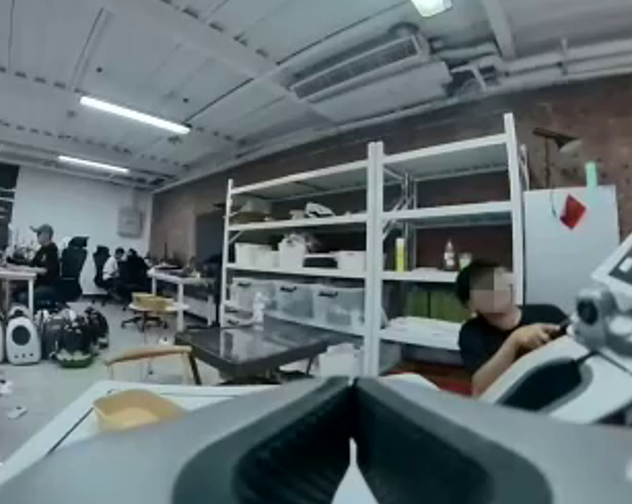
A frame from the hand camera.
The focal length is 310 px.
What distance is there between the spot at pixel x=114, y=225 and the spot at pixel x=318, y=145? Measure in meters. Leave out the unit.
4.631

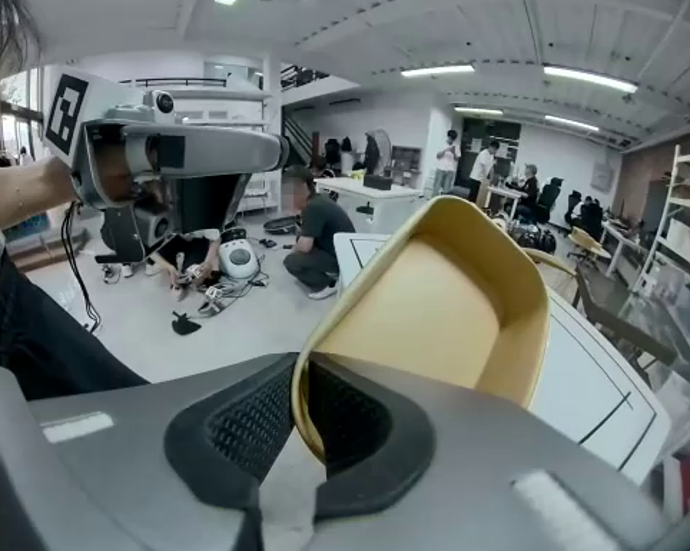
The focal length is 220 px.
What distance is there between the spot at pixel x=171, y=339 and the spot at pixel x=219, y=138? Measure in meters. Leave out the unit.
1.510

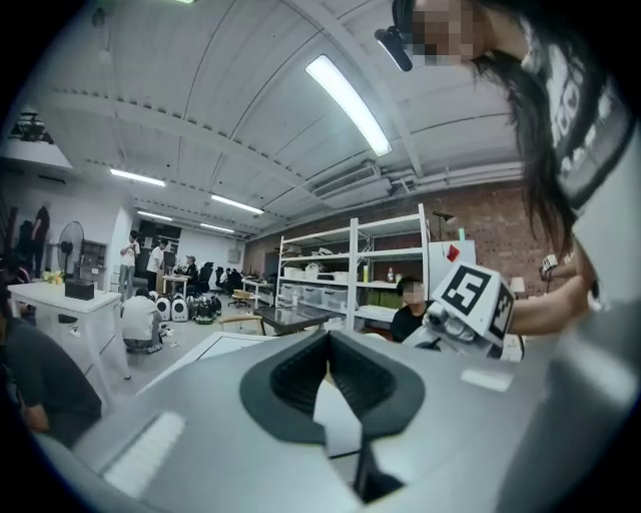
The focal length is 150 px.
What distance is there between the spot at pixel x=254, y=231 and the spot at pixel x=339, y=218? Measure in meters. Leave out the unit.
3.594

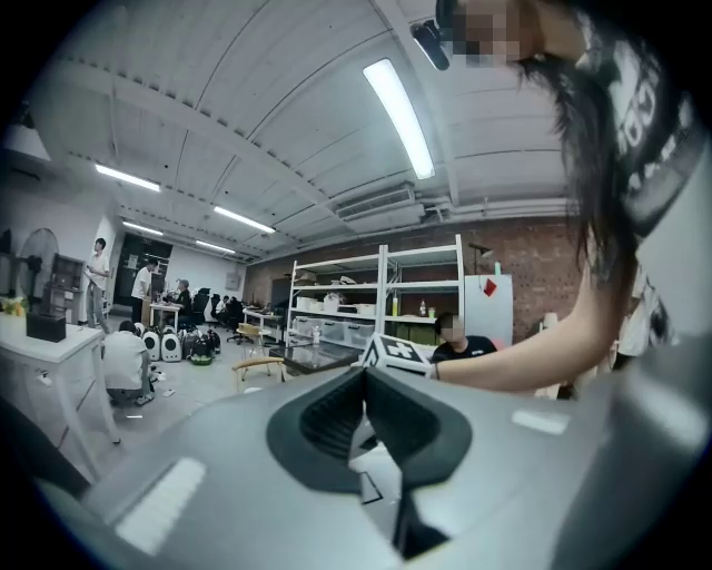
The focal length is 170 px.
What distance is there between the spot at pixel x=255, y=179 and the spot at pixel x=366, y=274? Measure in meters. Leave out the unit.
2.518

